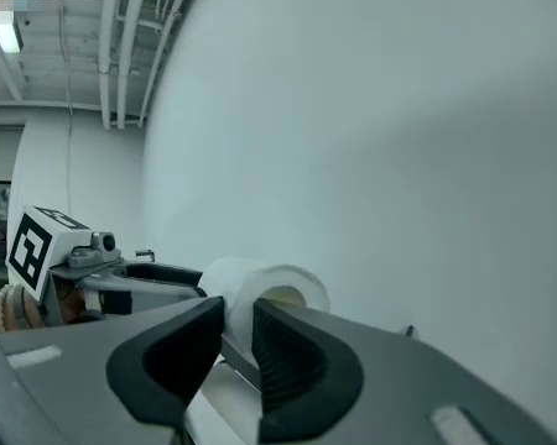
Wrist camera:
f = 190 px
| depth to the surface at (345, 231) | 5.7 inches |
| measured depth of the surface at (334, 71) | 5.4 inches |
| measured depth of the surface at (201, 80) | 14.5 inches |
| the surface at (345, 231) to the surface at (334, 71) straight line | 5.5 inches |
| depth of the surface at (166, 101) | 29.7 inches |
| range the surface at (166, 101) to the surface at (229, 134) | 33.9 inches |
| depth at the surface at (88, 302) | 3.7 inches |
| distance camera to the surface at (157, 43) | 37.2 inches |
